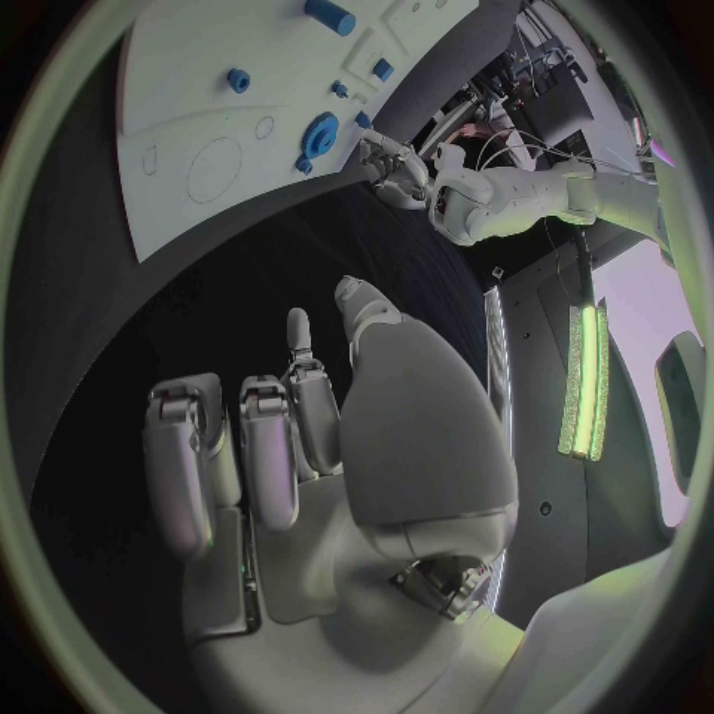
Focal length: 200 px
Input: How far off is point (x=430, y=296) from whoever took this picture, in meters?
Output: I'd estimate 1.197 meters.
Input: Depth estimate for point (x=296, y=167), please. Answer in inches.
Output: I'd estimate 9.6 inches.
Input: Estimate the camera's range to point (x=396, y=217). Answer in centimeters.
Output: I'd say 117.3 centimeters.
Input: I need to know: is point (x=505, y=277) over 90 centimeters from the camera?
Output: Yes
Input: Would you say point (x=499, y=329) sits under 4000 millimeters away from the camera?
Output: Yes
